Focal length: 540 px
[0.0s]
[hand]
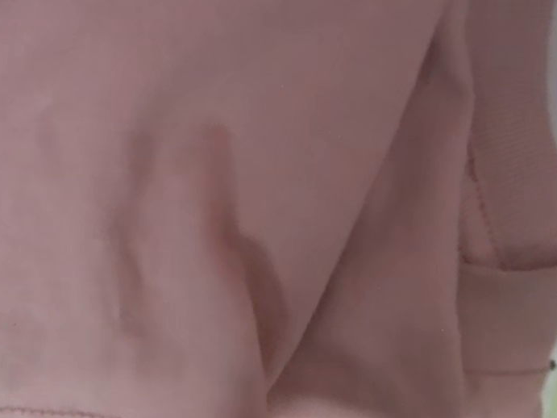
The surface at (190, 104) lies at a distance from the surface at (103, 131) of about 1.8cm.
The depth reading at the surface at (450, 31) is 11.4cm.
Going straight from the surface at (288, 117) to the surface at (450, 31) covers 3.7cm.
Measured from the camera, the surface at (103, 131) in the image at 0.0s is 10.9cm away.
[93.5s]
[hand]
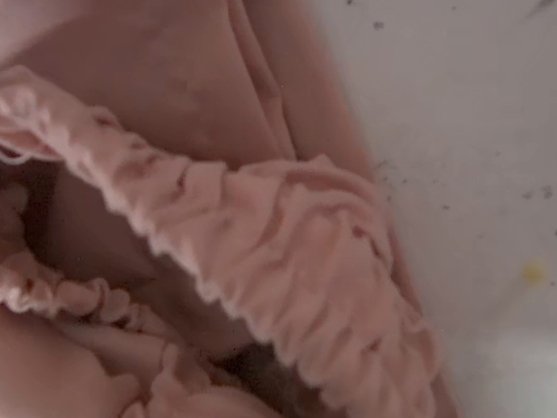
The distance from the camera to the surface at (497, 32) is 10.7cm.
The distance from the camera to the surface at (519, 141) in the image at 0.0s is 12.2cm.
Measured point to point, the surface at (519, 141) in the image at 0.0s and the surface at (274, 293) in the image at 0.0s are 6.2cm apart.
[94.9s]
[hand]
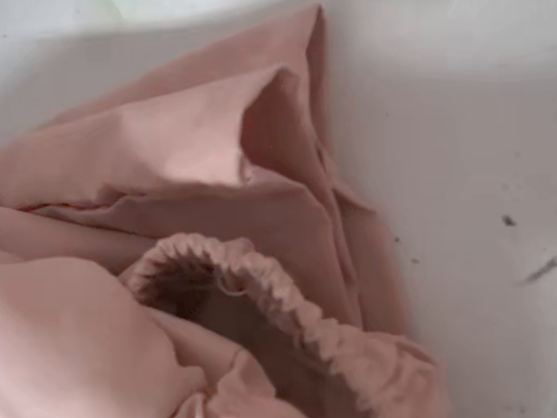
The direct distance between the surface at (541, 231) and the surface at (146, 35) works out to 15.3cm.
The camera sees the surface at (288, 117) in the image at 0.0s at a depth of 11.0cm.
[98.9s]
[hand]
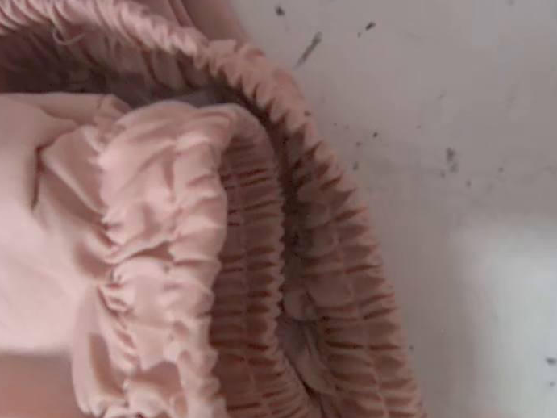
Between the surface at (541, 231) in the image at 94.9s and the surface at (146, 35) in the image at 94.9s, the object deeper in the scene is the surface at (146, 35) in the image at 94.9s.
